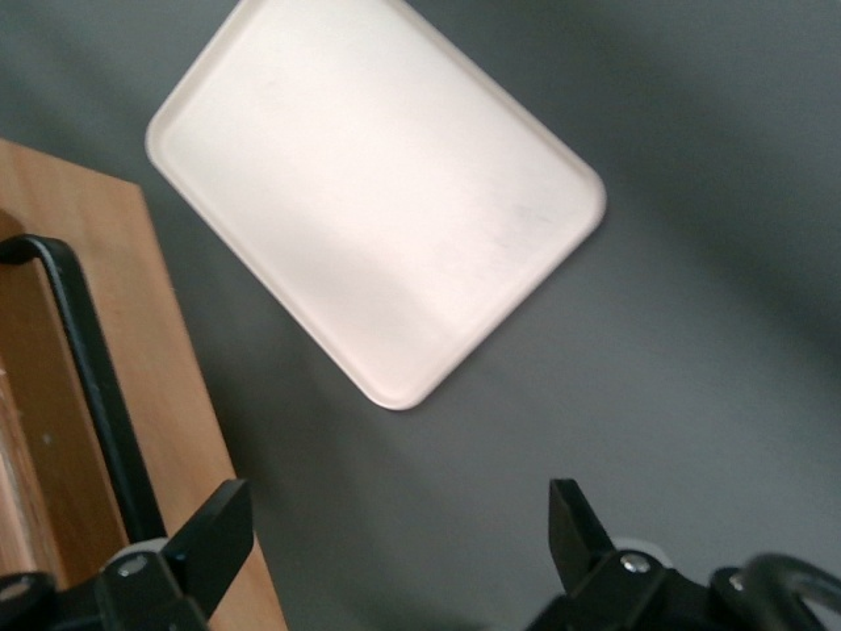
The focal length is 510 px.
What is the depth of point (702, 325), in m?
0.407
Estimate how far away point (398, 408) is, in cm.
46.5
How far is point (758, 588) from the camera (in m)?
0.086
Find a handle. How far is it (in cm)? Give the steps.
Pixel: (93, 383)
Opposite edges: (27, 235), (165, 529)
Apparent span = sqrt((165 - 27)^2 + (529 - 235)^2) = 325 px
Real span: about 15.5 cm
Distance = focal length * real span / apparent span = 510 * 15.5 / 325 = 24.3 cm
